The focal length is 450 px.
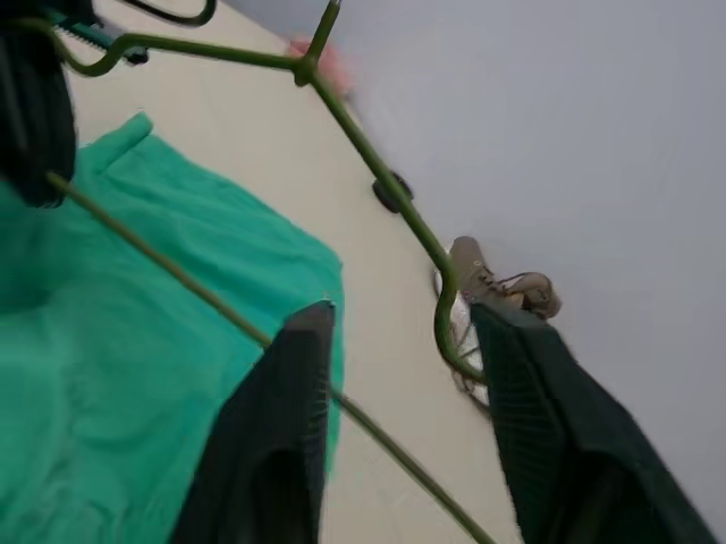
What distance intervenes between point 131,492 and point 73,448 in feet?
0.11

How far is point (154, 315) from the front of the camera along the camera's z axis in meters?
0.27

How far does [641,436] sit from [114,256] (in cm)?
29.3

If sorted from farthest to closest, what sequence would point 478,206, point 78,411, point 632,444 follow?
point 478,206
point 78,411
point 632,444

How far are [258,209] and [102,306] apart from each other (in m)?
0.21

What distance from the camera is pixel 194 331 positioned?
0.939 feet

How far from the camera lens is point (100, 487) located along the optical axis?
7.47 inches

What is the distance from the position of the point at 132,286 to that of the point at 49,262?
4.5 centimetres

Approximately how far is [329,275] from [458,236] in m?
0.34

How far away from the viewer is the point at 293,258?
41.7 centimetres

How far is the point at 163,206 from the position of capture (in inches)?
13.11

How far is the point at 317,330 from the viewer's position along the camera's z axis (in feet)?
0.26

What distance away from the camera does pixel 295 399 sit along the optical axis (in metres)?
0.07

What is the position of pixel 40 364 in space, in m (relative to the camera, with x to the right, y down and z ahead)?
(-0.140, 0.041, 0.195)

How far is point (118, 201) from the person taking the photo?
12.23 inches

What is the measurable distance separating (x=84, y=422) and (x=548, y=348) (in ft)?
0.69

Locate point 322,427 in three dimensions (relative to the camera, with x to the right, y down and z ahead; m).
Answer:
(-0.006, 0.026, 0.074)

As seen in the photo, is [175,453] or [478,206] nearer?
[175,453]

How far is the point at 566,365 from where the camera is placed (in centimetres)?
7.0

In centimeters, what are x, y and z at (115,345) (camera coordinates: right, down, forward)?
(-13.1, 4.0, 24.0)

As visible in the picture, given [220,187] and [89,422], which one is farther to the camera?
[220,187]

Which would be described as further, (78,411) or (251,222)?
(251,222)

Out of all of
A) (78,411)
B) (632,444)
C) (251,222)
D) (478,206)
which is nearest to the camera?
(632,444)
